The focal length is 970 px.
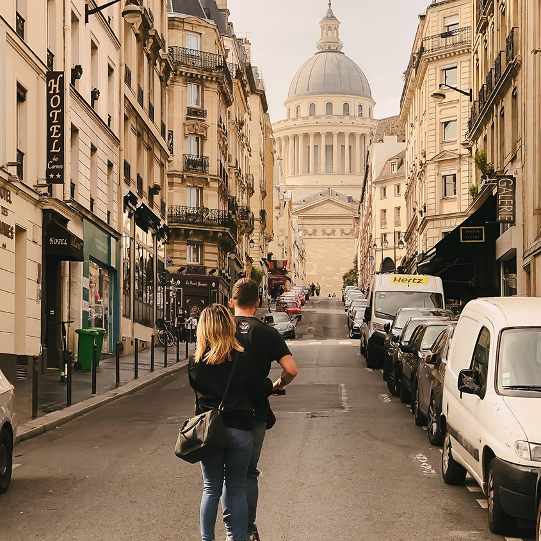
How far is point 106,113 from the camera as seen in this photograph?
99.2 feet

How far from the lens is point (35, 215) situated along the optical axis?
22.6 metres

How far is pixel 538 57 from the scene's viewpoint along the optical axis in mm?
26107

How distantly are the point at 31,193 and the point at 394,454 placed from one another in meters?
13.3

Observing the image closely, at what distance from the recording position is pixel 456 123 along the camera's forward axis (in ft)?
188

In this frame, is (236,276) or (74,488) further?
(236,276)

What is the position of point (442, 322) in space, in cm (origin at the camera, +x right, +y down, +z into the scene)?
(292, 89, 1643)

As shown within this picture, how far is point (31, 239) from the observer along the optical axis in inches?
875

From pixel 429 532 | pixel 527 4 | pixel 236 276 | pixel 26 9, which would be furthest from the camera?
pixel 236 276

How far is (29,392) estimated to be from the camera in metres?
18.4

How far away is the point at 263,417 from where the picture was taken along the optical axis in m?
6.21

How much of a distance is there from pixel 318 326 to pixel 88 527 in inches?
2155

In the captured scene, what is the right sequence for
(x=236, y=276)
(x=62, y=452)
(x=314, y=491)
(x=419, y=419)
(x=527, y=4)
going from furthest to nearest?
(x=236, y=276), (x=527, y=4), (x=419, y=419), (x=62, y=452), (x=314, y=491)

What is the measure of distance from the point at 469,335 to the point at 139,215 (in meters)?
26.5

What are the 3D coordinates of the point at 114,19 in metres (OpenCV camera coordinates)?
(-5.04, -8.10, 31.22)

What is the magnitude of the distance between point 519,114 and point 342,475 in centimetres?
2140

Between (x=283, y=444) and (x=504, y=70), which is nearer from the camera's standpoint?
(x=283, y=444)

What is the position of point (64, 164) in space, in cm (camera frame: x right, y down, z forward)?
(-490, -253, 2306)

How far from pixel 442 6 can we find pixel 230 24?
20.3 metres

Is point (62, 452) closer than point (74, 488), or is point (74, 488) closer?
point (74, 488)

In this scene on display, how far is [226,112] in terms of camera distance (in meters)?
62.1

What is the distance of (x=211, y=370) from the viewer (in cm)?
597

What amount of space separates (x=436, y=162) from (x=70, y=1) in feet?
116
